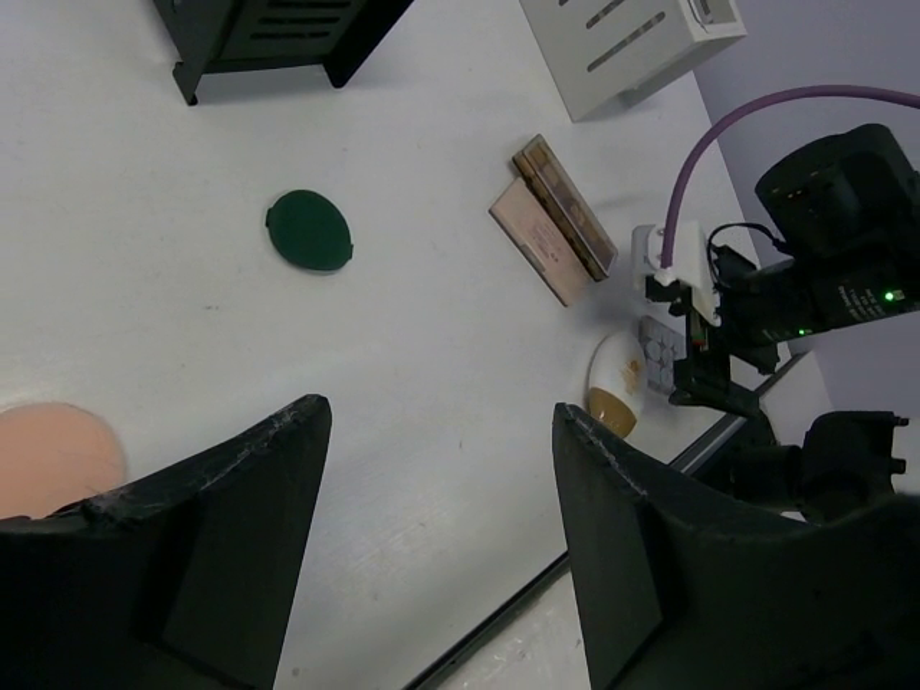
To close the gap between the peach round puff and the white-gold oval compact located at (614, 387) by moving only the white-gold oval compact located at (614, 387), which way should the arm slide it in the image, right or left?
Left.
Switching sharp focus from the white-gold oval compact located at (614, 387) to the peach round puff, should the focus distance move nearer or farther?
Nearer.
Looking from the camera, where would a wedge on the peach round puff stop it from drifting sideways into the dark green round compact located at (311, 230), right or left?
Right.
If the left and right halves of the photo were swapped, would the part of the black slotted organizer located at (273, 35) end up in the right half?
Yes.
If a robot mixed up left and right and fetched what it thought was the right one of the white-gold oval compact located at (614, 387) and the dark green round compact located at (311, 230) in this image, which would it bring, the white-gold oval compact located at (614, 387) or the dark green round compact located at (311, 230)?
The dark green round compact.
